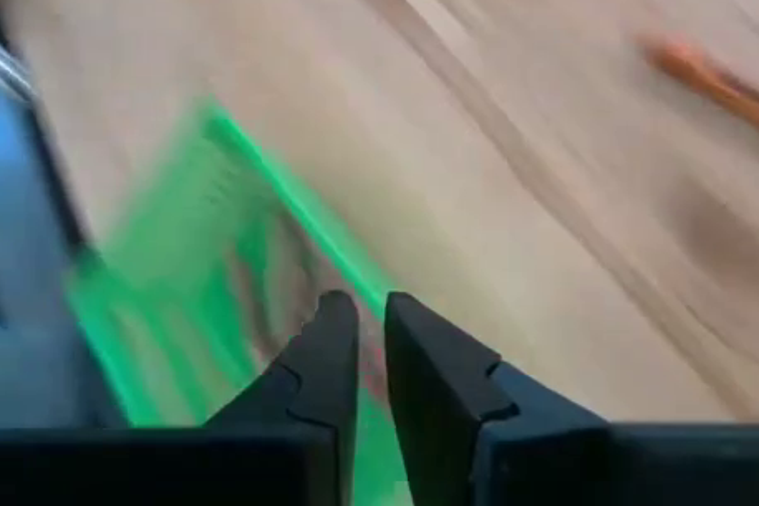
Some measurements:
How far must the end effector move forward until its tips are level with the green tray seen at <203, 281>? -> Roughly 138 millimetres
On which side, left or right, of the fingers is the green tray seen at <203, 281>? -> Left
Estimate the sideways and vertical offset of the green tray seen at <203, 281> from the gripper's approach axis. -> 70 millimetres to the left, 62 millimetres down
